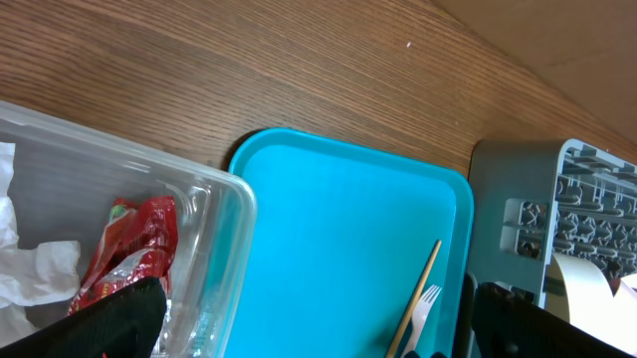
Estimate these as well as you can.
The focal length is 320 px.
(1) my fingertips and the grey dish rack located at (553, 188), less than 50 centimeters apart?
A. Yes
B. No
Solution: A.
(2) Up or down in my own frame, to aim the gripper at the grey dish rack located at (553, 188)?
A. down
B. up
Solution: A.
